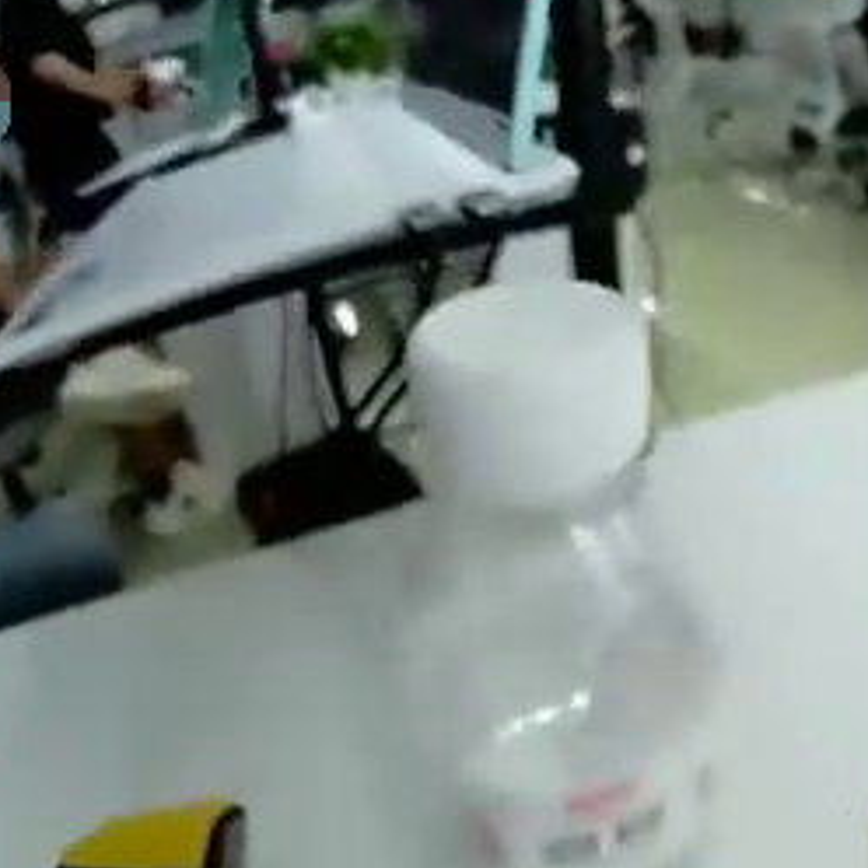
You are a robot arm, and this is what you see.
Input: With image rows numbered from the top starting at zero, is the row number of the bottle located at [558, 645] smaller than that of the wide white cap located at [533, 393]?
a. no
b. yes
Output: a.
Input: Moving your eyes upward from the bottom of the picture, which do you hit first: the bottle located at [558, 645] or the wide white cap located at [533, 393]?
a. the wide white cap
b. the bottle
Output: b.
